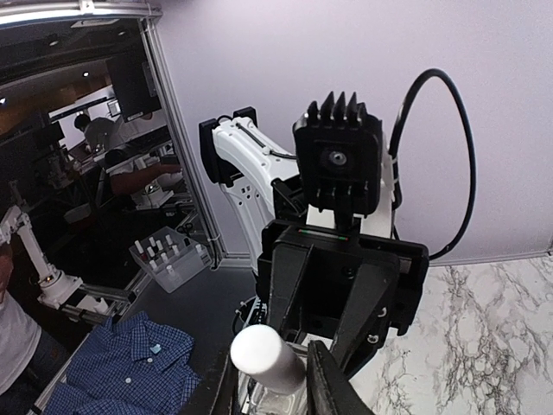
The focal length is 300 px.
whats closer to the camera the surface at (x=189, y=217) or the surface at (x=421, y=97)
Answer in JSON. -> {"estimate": "surface at (x=421, y=97)"}
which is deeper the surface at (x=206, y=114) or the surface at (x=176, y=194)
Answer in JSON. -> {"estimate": "surface at (x=176, y=194)"}
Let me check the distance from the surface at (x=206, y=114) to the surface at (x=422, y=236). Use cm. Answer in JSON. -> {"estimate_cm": 62.8}
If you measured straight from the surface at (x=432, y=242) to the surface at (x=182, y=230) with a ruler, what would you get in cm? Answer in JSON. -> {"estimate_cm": 87.7}
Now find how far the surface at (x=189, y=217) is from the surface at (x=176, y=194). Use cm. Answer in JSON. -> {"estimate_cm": 28.1}
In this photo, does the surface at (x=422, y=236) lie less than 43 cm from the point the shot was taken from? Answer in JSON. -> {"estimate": false}
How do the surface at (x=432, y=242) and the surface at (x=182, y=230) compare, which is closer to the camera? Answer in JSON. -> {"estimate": "surface at (x=432, y=242)"}
